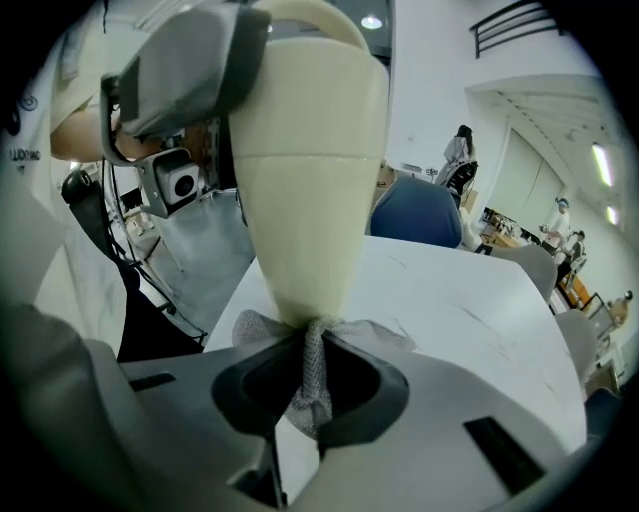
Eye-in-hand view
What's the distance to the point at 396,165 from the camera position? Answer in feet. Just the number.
5.8

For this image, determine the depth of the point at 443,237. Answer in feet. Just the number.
1.9

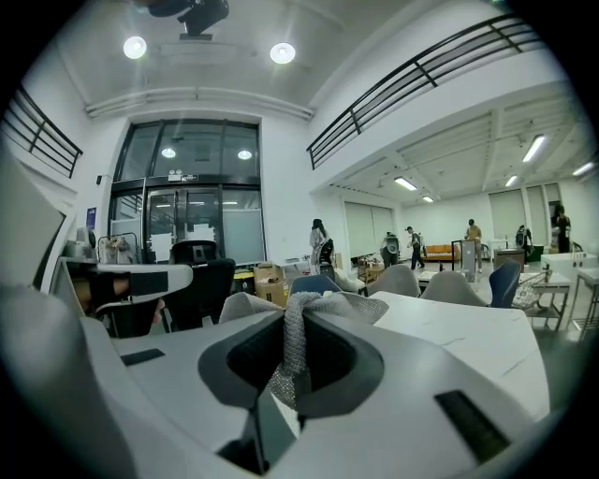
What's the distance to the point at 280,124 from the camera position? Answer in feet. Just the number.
10.2

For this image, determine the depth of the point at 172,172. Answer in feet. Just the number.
7.1

